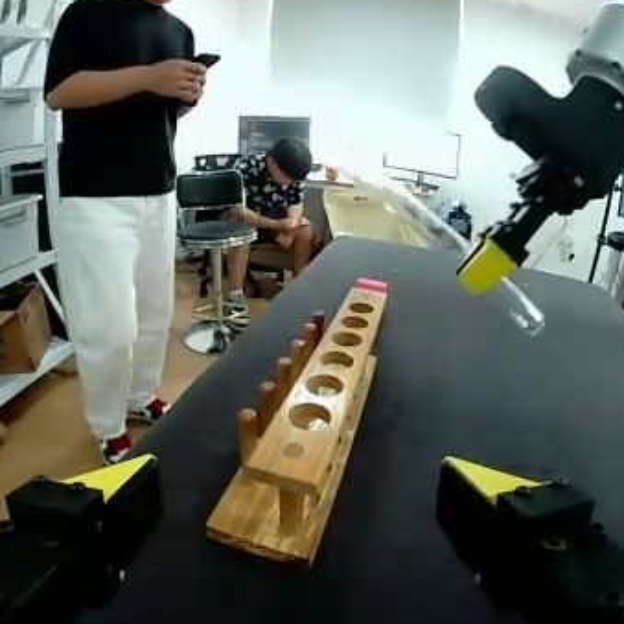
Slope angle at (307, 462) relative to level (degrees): 3
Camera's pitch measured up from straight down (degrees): 65
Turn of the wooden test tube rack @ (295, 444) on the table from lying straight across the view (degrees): 72
